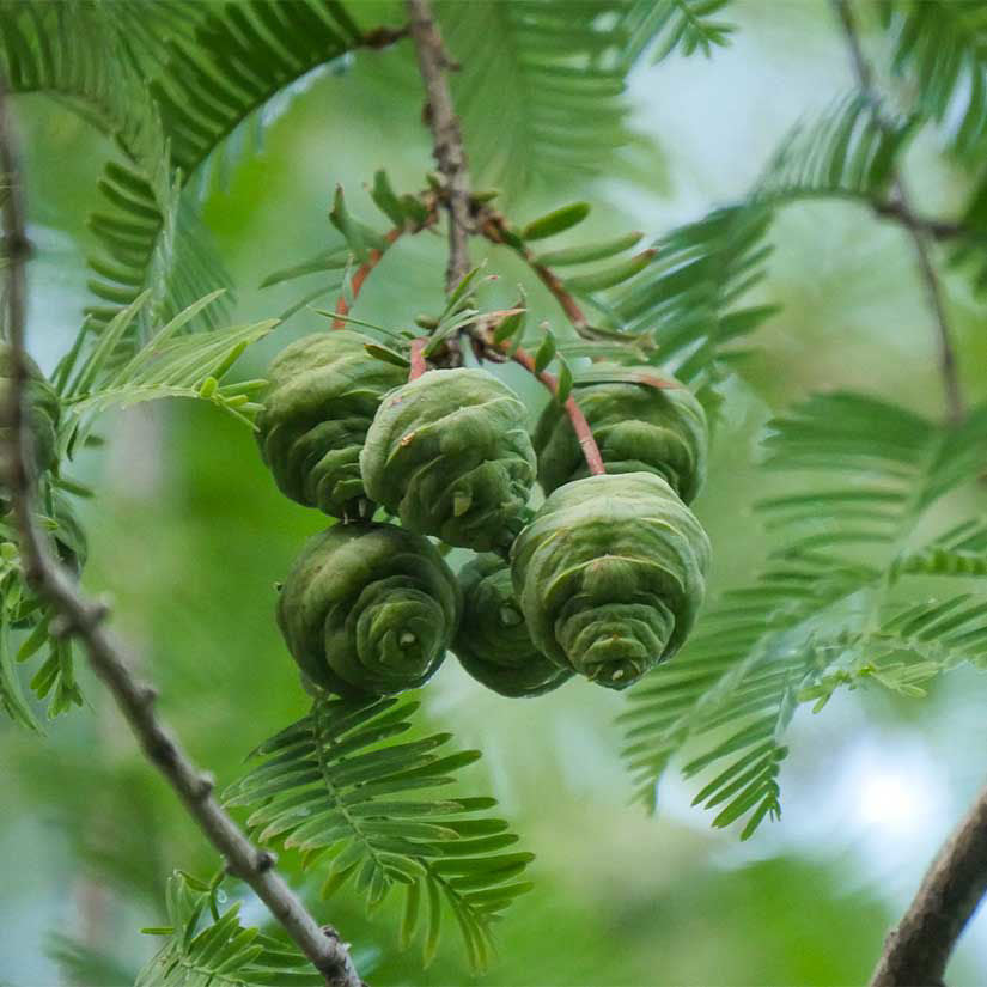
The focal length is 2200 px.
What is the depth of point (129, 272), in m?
0.251
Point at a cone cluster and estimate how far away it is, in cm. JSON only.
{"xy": [476, 499], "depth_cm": 20.2}
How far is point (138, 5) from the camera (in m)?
0.279
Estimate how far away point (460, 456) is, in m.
0.200
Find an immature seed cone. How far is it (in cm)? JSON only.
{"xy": [611, 576], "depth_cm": 19.6}
